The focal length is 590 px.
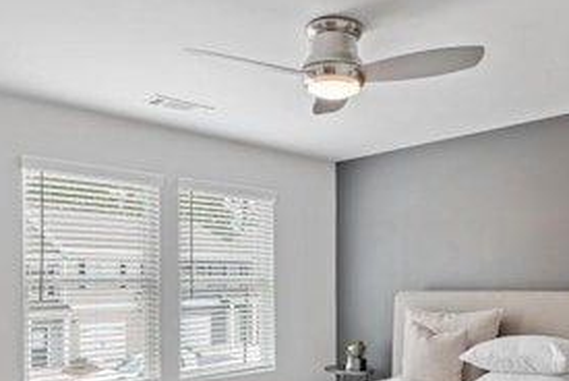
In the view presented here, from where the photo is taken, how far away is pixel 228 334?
457 cm

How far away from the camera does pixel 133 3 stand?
2522 millimetres

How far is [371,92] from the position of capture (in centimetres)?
352

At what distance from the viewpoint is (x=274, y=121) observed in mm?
4133

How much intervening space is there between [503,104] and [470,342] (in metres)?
1.53

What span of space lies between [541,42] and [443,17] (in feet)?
1.88

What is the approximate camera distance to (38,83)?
137 inches

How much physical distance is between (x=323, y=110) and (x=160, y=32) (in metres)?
0.81

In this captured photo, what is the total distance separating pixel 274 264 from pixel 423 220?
129 centimetres

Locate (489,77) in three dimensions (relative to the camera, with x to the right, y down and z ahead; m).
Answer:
(1.13, -0.60, 3.27)

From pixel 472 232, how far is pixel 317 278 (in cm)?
147

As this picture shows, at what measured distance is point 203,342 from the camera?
440cm

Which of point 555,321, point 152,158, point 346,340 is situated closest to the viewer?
point 555,321

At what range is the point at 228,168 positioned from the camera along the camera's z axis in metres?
4.68

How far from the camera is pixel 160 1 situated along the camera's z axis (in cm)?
249

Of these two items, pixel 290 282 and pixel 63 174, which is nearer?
pixel 63 174

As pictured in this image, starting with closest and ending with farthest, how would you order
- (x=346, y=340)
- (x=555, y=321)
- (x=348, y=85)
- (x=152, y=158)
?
(x=348, y=85), (x=555, y=321), (x=152, y=158), (x=346, y=340)

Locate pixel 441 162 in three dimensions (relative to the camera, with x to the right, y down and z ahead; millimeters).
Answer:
(1264, -199, 4675)

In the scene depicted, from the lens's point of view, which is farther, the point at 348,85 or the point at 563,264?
the point at 563,264

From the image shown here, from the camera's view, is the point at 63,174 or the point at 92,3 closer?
the point at 92,3

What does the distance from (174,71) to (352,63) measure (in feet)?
3.71

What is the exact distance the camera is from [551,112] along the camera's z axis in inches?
154

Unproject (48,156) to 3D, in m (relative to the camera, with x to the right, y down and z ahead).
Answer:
(-1.42, -0.18, 3.77)
